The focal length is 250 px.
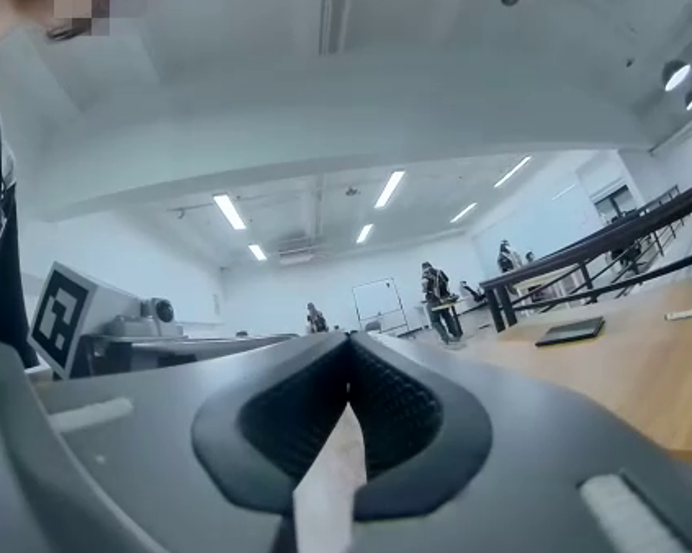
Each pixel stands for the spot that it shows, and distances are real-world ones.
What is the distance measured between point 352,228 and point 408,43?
4701mm

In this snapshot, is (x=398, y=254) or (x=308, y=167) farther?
(x=398, y=254)

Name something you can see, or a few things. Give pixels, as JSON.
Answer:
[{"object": "black square marker", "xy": [64, 293]}, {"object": "black metal railing", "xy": [678, 213]}, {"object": "flat black rectangular notebook", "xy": [573, 329]}, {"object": "thin black-and-white marker pen", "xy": [689, 313]}]

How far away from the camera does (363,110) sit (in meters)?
1.774

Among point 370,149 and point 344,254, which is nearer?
point 370,149

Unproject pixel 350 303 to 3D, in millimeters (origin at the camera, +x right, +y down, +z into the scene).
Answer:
(127, 716, 6645)

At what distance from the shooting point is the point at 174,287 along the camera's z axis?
14.414 ft

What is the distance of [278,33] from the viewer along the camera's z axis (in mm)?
1520

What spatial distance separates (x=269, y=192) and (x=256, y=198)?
11.99 inches

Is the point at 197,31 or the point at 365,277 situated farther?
the point at 365,277

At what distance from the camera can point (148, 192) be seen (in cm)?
152.7

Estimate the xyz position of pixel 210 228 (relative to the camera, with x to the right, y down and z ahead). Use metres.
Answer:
(-2.882, -0.909, 4.802)

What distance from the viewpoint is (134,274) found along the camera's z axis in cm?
327.0

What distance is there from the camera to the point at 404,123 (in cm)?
181.5

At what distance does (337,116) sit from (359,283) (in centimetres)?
520.2

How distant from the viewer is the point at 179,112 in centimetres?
155.6

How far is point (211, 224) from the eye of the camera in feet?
15.424

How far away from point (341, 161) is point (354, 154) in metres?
0.114
